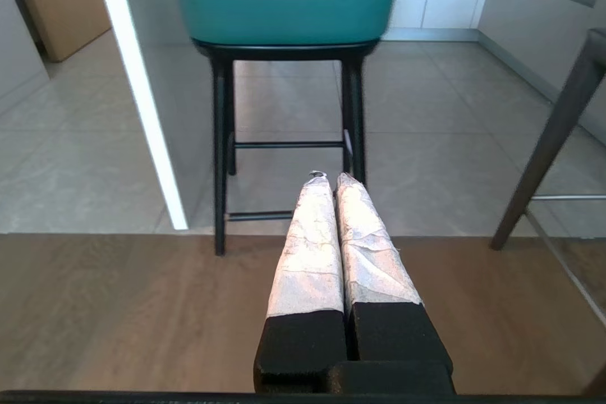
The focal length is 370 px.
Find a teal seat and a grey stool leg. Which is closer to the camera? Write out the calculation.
Teal seat: pixel (223, 21), depth ≈ 60.8 cm
Grey stool leg: pixel (587, 74), depth ≈ 69.8 cm
Depths: 60.8 < 69.8
Answer: teal seat
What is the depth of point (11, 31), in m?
1.688
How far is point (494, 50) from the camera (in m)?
2.205
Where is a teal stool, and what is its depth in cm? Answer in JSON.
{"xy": [243, 30], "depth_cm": 61.9}
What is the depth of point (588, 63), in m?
0.689
